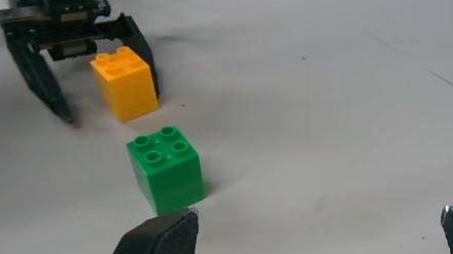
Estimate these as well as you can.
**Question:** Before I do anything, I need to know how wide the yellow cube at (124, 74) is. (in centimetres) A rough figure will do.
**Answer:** 4

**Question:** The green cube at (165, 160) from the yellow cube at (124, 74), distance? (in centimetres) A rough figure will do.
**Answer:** 9

